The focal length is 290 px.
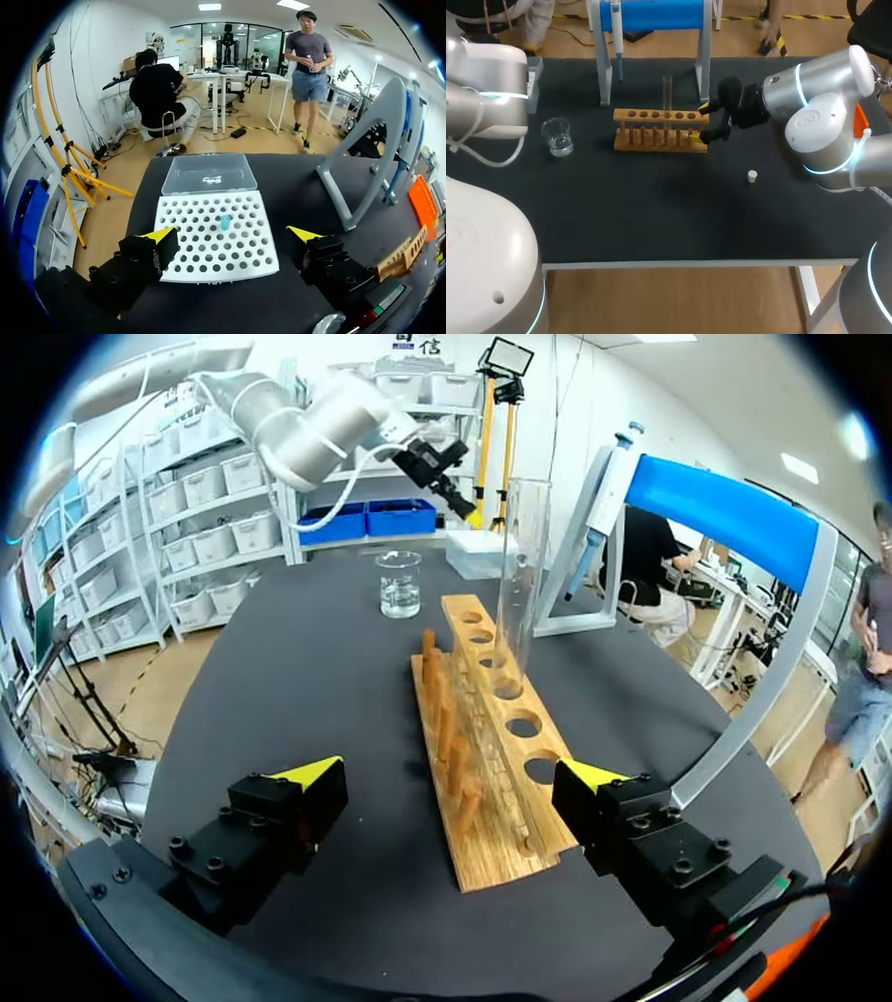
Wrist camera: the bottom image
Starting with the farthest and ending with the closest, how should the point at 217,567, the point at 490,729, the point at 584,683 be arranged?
the point at 217,567
the point at 584,683
the point at 490,729

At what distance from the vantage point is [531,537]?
0.395 ft

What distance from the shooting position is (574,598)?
0.501m

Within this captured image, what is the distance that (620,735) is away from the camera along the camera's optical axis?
10.02 inches

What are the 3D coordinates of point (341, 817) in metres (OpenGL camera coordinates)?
(-0.082, -0.118, -0.186)

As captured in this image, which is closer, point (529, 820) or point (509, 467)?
point (529, 820)

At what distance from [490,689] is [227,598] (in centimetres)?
217.7

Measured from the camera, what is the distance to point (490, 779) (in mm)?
203

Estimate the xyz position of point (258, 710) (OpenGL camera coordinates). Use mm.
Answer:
(-205, -54, -261)

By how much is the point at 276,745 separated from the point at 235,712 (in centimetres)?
8.0

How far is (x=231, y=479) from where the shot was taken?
114.6cm

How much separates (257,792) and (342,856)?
0.468 ft

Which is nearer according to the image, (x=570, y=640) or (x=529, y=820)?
(x=529, y=820)

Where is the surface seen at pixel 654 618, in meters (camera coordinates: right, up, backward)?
(1.082, 0.219, -1.294)

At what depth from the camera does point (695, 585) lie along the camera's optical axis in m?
2.303

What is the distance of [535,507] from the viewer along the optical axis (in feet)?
0.368

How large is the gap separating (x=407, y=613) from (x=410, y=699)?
0.166 metres

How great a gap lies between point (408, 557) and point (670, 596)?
61.95 inches

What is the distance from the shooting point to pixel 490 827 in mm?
175

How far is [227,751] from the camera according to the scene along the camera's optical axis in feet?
0.698

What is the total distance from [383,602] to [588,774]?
14.53 inches

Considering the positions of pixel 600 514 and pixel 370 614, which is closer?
pixel 600 514

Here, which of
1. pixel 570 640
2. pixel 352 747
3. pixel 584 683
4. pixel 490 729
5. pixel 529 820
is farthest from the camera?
pixel 570 640
